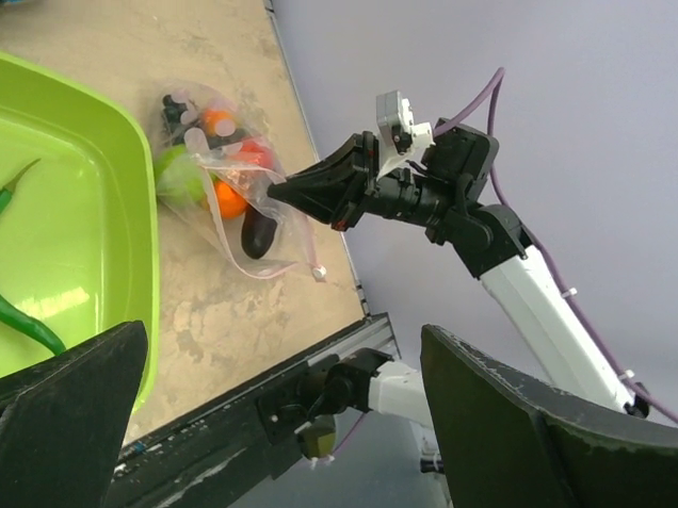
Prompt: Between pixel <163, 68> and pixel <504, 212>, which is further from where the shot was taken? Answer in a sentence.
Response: Pixel <163, 68> is further away.

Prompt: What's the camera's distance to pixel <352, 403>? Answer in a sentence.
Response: It's 62.8cm away.

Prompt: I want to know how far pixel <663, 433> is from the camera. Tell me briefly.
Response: 6.8cm or so.

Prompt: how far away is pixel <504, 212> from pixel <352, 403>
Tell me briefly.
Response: roughly 32.0cm

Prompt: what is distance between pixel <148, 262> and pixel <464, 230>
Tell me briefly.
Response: Roughly 33.8cm in a straight line.

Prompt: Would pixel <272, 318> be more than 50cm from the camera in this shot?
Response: yes

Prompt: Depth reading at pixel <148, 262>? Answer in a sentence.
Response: That's 48.6cm.

